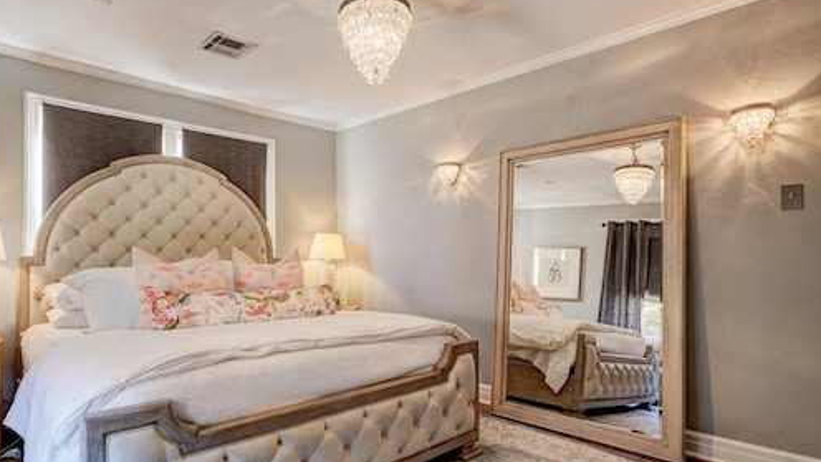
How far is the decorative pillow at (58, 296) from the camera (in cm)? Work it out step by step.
Edges: (39, 299), (81, 299)
True span ≈ 26.1 cm
Apparent span = 81 − 39 = 42 px
Focal length ≈ 480 px
Distance = focal length × true span / apparent span = 480 × 26.1 / 42 = 298.3 cm
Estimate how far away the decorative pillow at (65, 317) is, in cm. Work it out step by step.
Edges: (46, 318), (86, 318)
True span ≈ 23.4 cm
Apparent span = 86 − 46 = 40 px
Distance = focal length × true span / apparent span = 480 × 23.4 / 40 = 280.8 cm
